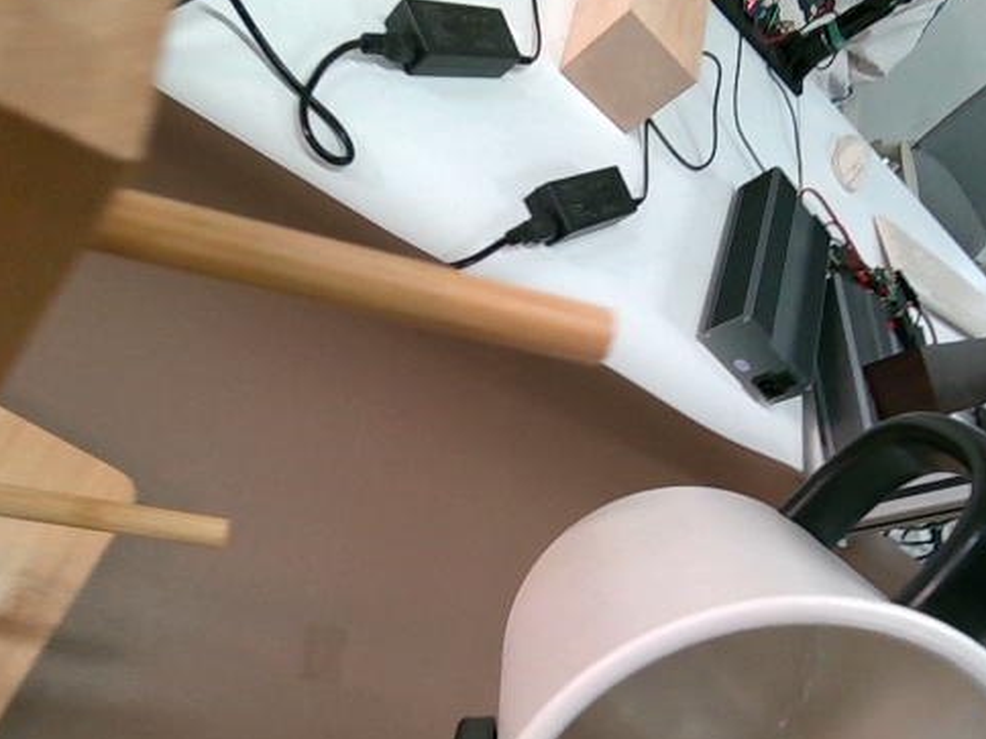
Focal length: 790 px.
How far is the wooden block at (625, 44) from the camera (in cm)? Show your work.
Real size ≈ 12.7 cm
Edges: (566, 35), (701, 56)
Size in the image = sqrt((701 - 566)^2 + (56 - 35)^2) = 137 px
Distance from the camera = focal length * real size / size in the image = 790 * 12.7 / 137 = 73.2 cm
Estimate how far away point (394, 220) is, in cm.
55.2
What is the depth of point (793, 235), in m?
0.85
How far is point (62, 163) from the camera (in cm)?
8.0
